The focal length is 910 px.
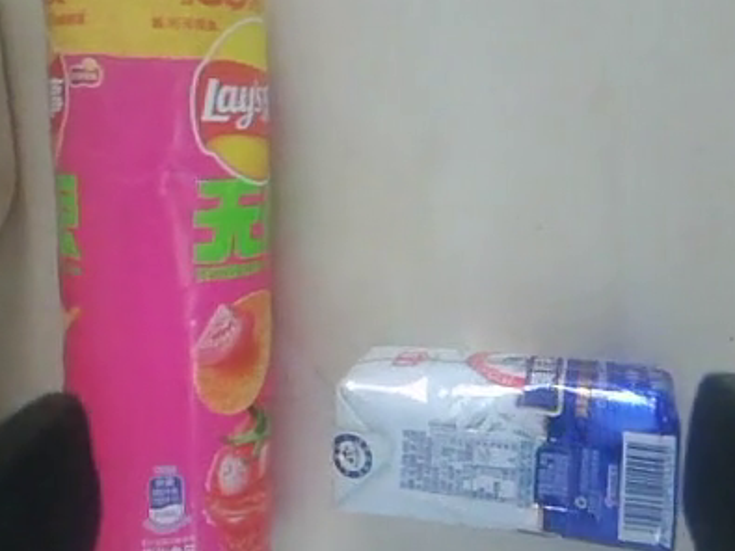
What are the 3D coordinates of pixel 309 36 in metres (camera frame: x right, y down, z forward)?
(-0.020, -0.082, 0.316)

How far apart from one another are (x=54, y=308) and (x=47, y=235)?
28 millimetres

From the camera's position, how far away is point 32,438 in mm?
109

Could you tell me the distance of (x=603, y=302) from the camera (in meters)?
0.300

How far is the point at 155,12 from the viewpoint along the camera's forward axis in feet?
0.830

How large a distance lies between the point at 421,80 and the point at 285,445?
0.462ft

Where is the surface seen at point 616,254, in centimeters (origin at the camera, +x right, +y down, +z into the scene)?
(8.1, -0.7, 29.7)

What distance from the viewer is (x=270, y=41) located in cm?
32.1

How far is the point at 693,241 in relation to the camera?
29.0 centimetres

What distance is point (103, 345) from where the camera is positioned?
10.87 inches

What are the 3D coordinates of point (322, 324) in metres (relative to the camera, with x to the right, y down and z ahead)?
(-0.016, 0.018, 0.329)

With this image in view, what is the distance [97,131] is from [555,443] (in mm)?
157

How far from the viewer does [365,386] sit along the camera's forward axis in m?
0.281

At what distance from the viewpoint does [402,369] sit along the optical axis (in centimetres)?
28.8

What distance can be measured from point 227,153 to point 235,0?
43 millimetres

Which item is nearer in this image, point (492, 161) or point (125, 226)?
point (125, 226)

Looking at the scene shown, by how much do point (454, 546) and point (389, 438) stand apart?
0.244 feet

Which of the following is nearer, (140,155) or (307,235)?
(140,155)

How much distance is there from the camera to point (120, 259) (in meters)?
0.267

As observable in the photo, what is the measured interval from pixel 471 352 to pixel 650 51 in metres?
0.112

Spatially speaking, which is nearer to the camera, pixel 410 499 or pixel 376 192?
pixel 410 499
